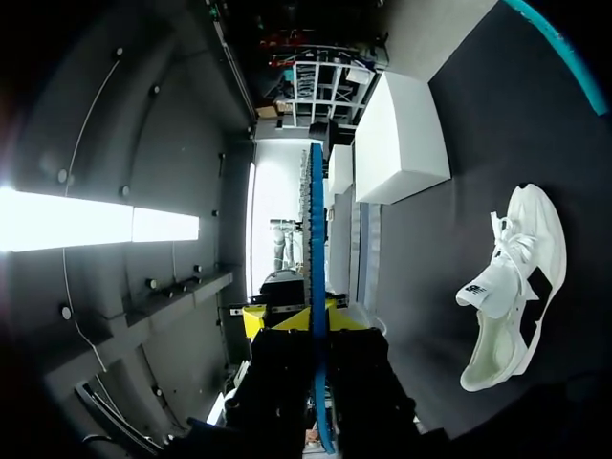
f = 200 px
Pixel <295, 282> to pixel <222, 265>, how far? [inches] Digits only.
195.1
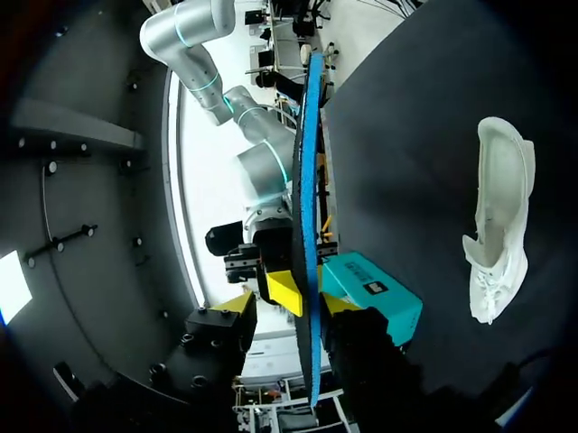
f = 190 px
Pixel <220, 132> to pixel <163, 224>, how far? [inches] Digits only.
70.4
